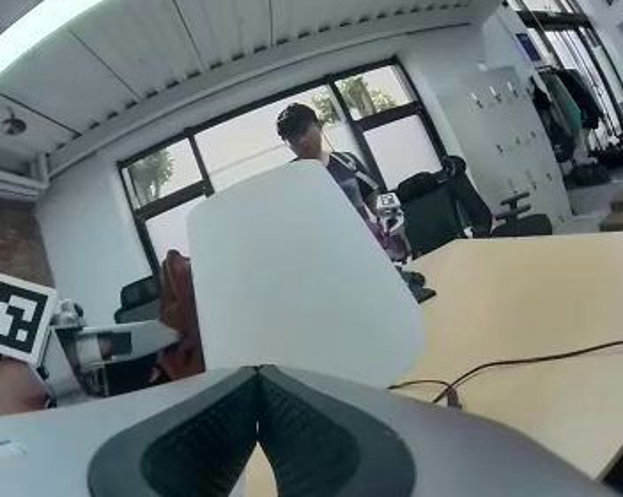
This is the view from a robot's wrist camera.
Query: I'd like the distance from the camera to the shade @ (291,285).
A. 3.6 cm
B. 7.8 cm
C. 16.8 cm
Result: C. 16.8 cm
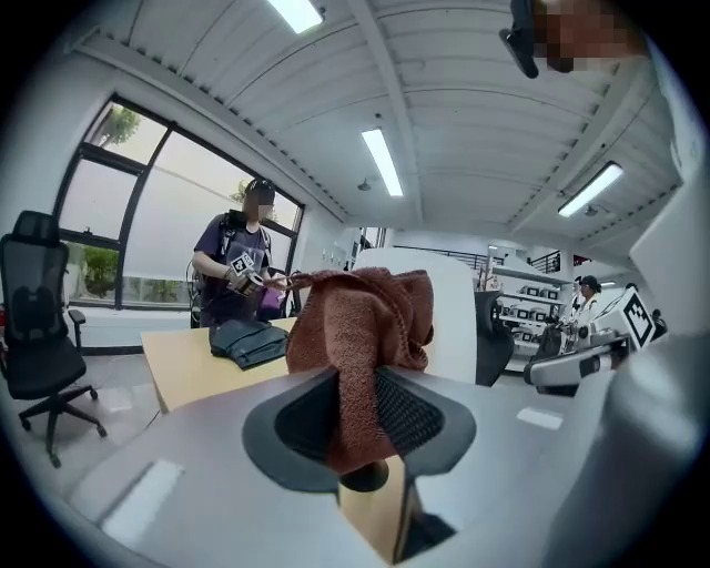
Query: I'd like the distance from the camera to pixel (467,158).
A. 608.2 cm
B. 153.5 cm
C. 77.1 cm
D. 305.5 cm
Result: B. 153.5 cm
